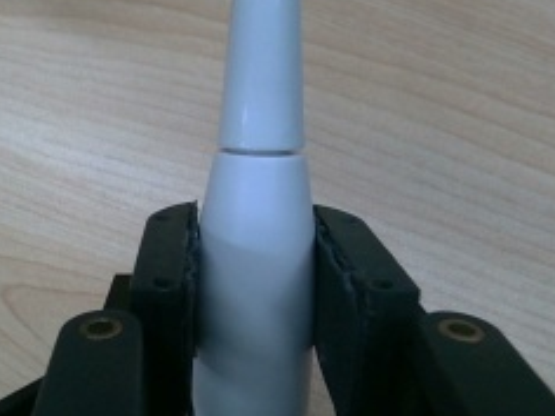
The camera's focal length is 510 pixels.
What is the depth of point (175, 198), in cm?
17.4
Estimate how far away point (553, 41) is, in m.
0.174
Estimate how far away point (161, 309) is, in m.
0.076
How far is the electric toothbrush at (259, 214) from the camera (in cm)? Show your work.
Real span ≈ 2.0 cm
Edges: (201, 211), (311, 217)
Span in pixels = √((311 − 201)² + (217 − 211)²) = 110 px
Distance from the camera = focal length × real span / span in pixels = 510 × 2.0 / 110 = 9.3 cm
